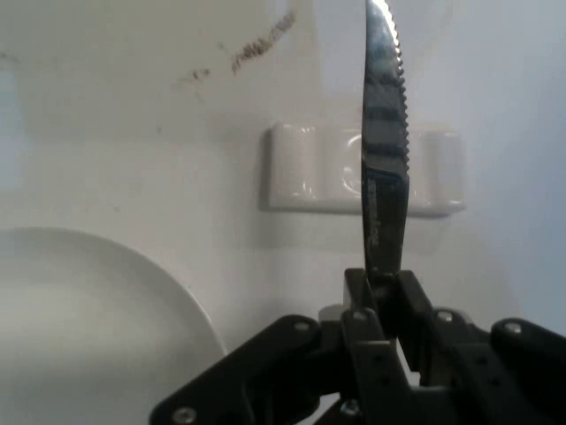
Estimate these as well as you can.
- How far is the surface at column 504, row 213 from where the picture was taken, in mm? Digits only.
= 304
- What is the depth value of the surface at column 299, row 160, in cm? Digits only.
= 27.6
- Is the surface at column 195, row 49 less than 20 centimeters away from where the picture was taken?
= no
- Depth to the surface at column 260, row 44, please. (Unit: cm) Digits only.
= 29.3
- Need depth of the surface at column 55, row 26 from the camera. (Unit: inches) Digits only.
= 11.0
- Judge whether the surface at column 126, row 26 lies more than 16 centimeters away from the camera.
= yes
